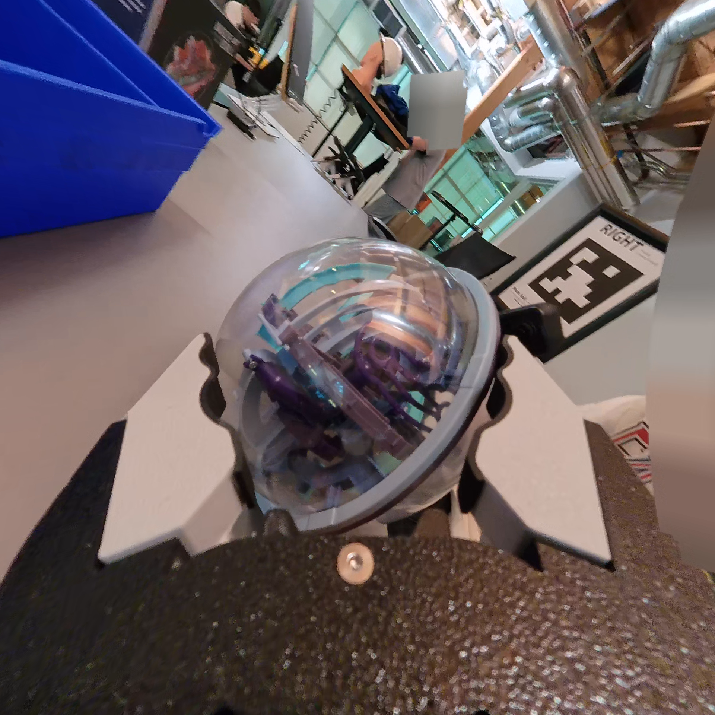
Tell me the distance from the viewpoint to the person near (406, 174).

3004 millimetres

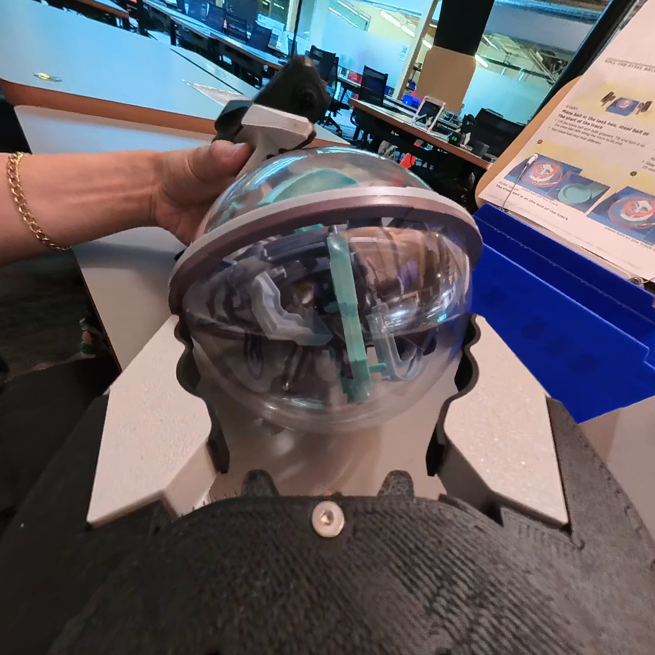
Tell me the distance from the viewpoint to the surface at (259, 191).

111 millimetres

